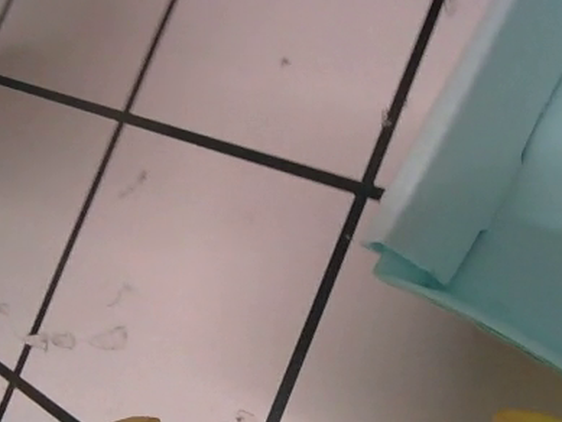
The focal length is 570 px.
how far away is point (217, 336) from point (539, 418)
Report lengths in m. Digits only.
0.101

Tell me the distance from the viewpoint to point (217, 336). Report lengths in m. Digits only.
0.166

What's the depth to point (408, 244)? Report lengths in m. Digits only.
0.109

